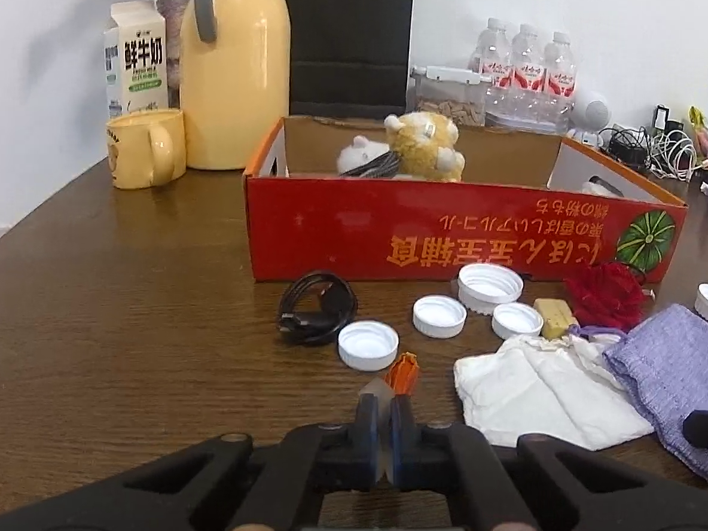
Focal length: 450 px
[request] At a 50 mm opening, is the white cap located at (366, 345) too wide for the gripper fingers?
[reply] No.
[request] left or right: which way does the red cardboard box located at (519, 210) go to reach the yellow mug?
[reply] left
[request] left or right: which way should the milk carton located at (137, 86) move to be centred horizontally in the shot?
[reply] right
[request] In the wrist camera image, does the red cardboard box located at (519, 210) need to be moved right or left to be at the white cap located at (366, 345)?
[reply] left
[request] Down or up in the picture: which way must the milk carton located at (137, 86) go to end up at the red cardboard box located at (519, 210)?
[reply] down
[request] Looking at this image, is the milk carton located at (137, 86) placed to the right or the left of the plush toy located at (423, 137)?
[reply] left
